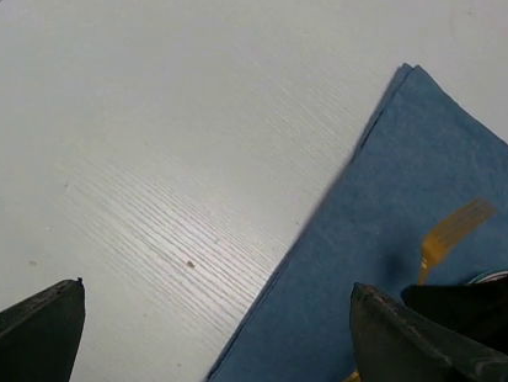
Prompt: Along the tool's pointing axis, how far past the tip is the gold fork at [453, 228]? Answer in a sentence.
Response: The approach depth from the fingertips to the gold fork at [453, 228] is about 8 inches.

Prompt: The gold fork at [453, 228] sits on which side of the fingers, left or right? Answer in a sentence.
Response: The side of the gripper that the gold fork at [453, 228] is on is the right.

